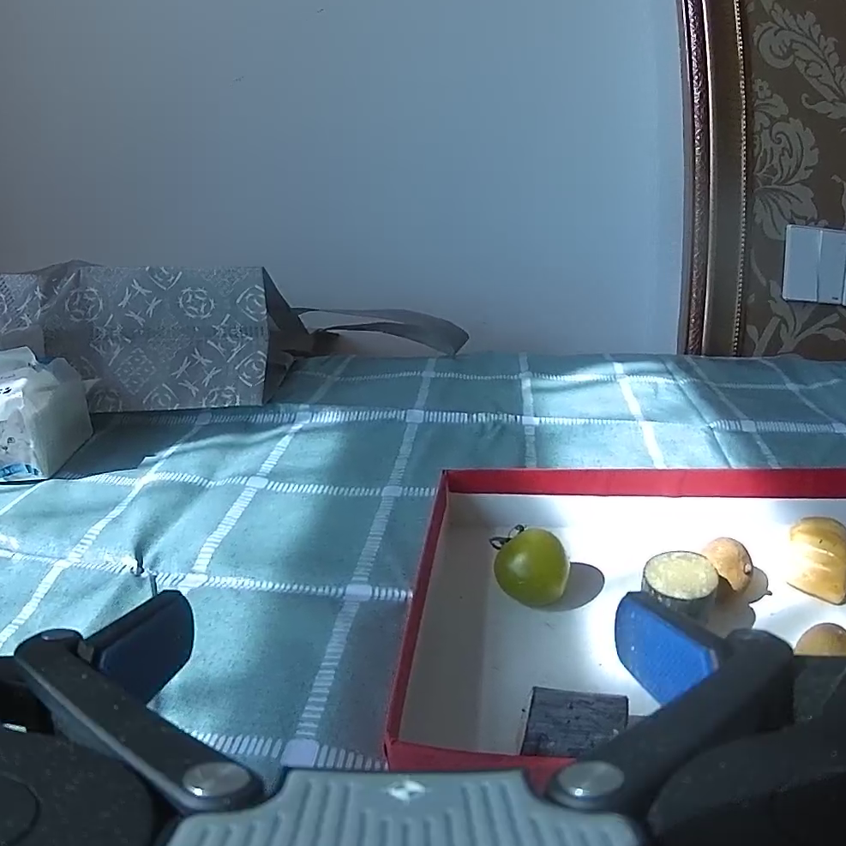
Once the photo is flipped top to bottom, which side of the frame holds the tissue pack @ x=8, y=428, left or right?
left
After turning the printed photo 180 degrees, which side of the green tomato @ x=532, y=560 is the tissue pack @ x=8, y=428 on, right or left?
right
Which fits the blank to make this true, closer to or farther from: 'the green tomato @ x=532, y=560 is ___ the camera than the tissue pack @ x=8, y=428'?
closer to
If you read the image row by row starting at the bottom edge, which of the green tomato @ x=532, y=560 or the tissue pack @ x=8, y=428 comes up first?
the green tomato
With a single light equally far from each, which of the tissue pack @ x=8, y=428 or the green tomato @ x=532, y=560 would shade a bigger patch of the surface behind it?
the tissue pack
